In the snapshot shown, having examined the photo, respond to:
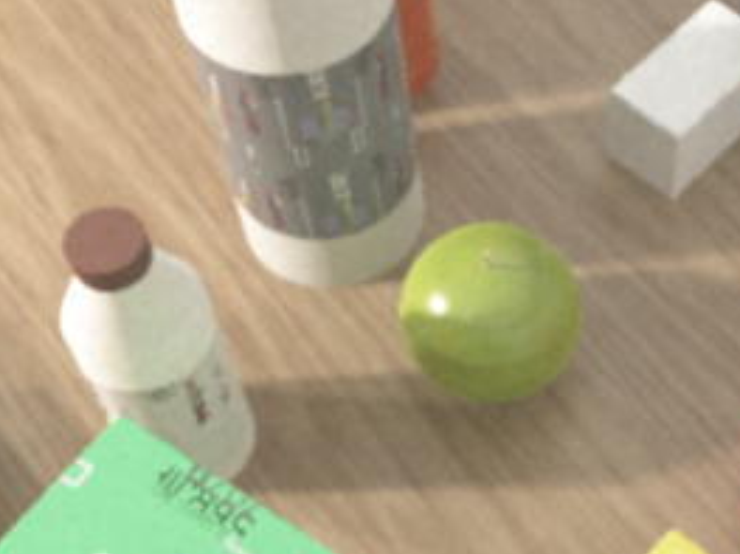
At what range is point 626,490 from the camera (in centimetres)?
70.1

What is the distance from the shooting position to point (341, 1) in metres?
0.63

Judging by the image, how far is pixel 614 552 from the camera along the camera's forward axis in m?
0.69

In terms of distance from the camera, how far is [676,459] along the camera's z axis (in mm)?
707

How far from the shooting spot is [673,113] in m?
0.75

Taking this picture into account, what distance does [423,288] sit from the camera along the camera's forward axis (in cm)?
69.4

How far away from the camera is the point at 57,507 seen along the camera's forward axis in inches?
19.12

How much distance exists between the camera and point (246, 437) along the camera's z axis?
0.72 m

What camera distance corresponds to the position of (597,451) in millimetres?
714
